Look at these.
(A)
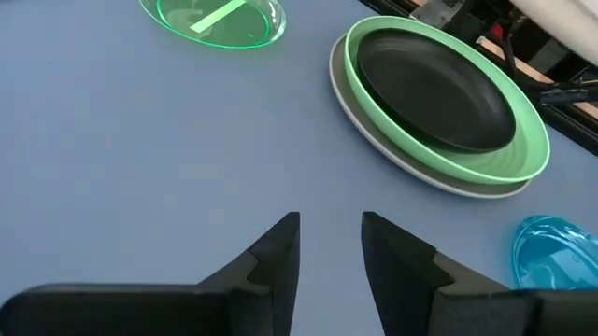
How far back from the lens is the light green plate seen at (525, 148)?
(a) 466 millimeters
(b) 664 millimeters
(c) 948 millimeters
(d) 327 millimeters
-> d
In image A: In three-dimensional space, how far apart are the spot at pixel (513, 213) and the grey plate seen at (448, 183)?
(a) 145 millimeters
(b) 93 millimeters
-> b
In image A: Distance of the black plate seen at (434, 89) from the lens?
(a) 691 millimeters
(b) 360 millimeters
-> b
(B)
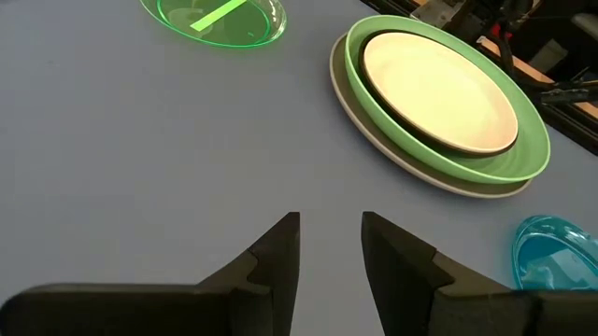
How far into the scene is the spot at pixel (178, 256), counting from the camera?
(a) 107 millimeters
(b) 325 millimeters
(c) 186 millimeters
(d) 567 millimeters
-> c
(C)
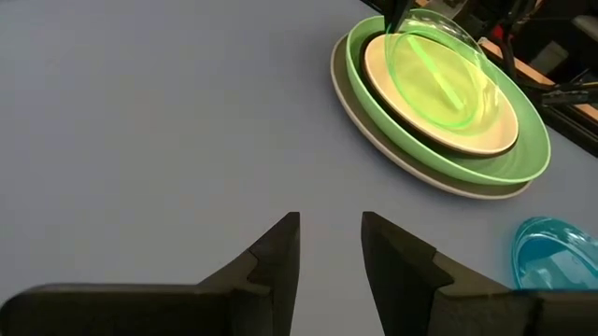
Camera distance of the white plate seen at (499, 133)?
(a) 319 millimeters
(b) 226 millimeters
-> a
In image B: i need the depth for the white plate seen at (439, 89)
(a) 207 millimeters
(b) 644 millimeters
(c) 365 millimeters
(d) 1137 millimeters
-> c
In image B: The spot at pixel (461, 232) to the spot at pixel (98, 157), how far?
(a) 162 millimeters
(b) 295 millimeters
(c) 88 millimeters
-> b
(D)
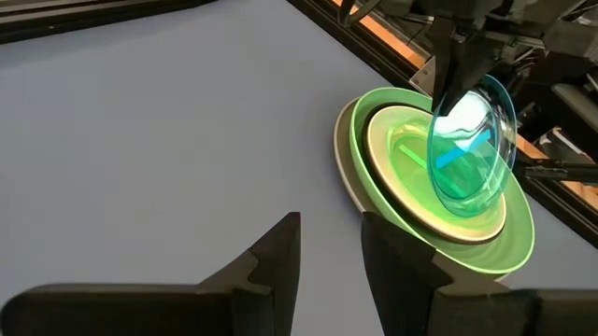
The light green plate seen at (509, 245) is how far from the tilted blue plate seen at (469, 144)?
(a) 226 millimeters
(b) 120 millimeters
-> b
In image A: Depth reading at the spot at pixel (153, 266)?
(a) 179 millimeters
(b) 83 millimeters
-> a
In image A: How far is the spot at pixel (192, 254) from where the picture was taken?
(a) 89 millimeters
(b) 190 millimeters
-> b
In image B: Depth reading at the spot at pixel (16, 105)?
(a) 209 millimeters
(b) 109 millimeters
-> a
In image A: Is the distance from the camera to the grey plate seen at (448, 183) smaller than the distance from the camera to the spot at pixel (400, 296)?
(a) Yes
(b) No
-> b
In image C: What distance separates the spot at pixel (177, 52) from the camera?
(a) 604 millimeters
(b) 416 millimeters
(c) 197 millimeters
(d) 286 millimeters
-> d
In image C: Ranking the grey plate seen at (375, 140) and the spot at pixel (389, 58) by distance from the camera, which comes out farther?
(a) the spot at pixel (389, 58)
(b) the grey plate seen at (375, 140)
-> a
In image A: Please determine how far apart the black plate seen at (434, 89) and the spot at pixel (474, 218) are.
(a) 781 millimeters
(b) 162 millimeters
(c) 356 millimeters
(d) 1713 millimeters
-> b
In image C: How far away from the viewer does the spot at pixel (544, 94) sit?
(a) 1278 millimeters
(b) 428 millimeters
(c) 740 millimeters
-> b
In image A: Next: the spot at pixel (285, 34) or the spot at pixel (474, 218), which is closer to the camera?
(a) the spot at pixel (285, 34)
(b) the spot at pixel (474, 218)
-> b
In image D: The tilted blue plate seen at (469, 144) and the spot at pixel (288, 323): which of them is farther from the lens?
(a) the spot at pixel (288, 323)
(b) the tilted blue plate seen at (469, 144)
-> b
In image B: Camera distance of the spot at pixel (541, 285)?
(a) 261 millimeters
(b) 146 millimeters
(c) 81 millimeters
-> a
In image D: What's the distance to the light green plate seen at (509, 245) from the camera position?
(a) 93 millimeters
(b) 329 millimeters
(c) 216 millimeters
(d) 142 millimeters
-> b
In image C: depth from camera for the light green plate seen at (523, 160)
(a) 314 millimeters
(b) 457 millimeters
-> a
